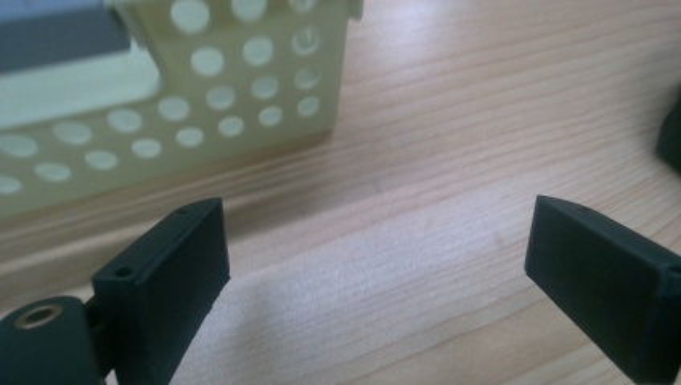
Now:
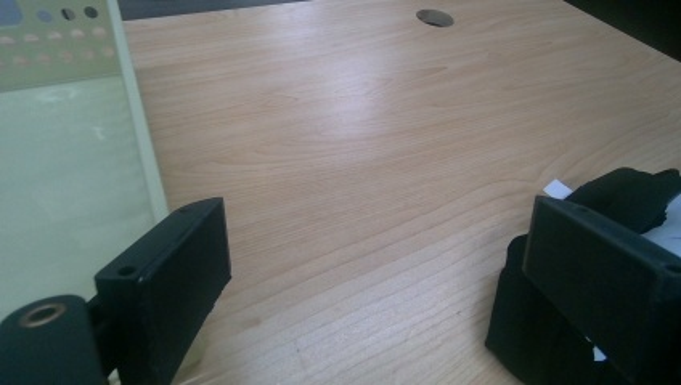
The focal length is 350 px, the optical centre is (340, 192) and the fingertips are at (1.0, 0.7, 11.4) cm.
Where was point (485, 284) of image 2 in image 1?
[650, 99]
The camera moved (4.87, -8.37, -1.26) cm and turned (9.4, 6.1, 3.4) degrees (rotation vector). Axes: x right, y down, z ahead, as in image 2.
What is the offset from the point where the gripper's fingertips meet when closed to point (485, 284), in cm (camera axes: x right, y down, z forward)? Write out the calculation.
In image 1: (650, 99)
Lens distortion: small
Without the rotation = (650, 99) rotated by (-9.4, -6.1, -3.4) degrees = (577, 148)
Parallax in y = 148 - 284 = -136 px
Pixels from centre = 148 - 192 = -44 px
Depth = (focal length * move down - pixels from centre * move ahead) / parallax = (350 * (-8.37) - (-44) * (-1.26)) / (-136) = (-2929.5 - 55.44) / (-136) = -2984.94 / (-136) = 21.9 cm
Right of the camera = (x - centre x) * depth / focal length = (485 - 340) * 21.9 / 350 = 9.1 cm
Down from the camera = (y - centre y) * depth / focal length = (284 - 192) * 21.9 / 350 = 5.8 cm
From the fingertips = (right, down, depth) - fingertips = (9.1, 5.8, 21.9) - (1.0, 0.7, 11.4) = (8.1, 5.1, 10.5) cm
Would the fingertips close on that exact spot? no
